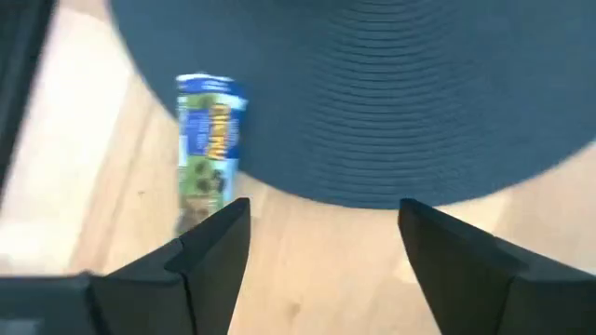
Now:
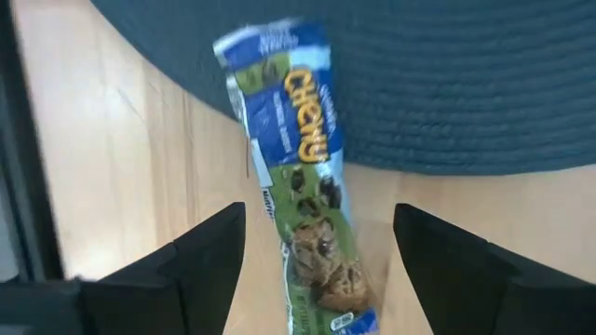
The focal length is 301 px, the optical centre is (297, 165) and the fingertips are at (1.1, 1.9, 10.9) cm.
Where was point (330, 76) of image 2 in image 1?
[242, 115]
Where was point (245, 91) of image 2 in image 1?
[188, 106]
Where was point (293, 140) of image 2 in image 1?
[204, 143]
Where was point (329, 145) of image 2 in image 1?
[227, 153]
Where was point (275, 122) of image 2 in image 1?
[198, 129]
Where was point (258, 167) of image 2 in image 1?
[180, 153]
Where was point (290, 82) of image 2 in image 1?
[214, 110]
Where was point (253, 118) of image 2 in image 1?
[188, 122]
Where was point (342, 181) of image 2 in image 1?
[229, 178]
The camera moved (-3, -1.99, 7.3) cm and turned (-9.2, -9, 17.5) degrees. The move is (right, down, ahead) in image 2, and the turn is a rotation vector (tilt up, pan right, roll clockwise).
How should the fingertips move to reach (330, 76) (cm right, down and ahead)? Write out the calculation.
Match in image 1: (242, 115)
Lens distortion: small
Without the rotation = (242, 115) rotated by (9.2, 9, -17.5) degrees = (268, 78)
Disparity in x = 268 − 330 = -62 px
Pixels from centre = 268 − 297 = -29 px
Depth = (focal length × move right − pixels from centre × move ahead) ÷ disparity = (301 × (-3) − (-29) × 7.3) ÷ (-62) = (-903 − (-211.7)) ÷ (-62) = -691.3 ÷ (-62) = 11.1 cm
Right of the camera = (x − centre x) × depth ÷ focal length = (330 − 297) × 11.1 ÷ 301 = 1.2 cm
Down from the camera = (y − centre y) × depth ÷ focal length = (76 − 165) × 11.1 ÷ 301 = -3.3 cm
Offset = (right, down, depth) − fingertips = (1.2, -3.3, 11.1) − (1.1, 1.9, 10.9) = (0.1, -5.2, 0.2) cm
Is that point where the fingertips would close? no
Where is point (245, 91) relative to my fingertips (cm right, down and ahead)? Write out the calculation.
Match in image 1: (188, 106)
Lens distortion: small
Without the rotation = (188, 106) rotated by (9.2, 9, -17.5) degrees = (216, 87)
Disparity in x = 216 − 245 = -29 px
Pixels from centre = 216 − 297 = -81 px
Depth = (focal length × move right − pixels from centre × move ahead) ÷ disparity = (301 × (-3) − (-81) × 7.3) ÷ (-29) = (-903 − (-591.3)) ÷ (-29) = -311.7 ÷ (-29) = 10.7 cm
Right of the camera = (x − centre x) × depth ÷ focal length = (245 − 297) × 10.7 ÷ 301 = -1.8 cm
Down from the camera = (y − centre y) × depth ÷ focal length = (91 − 165) × 10.7 ÷ 301 = -2.6 cm
Offset = (right, down, depth) − fingertips = (-1.8, -2.6, 10.7) − (1.1, 1.9, 10.9) = (-2.9, -4.5, -0.2) cm
Is that point where the fingertips would close? no
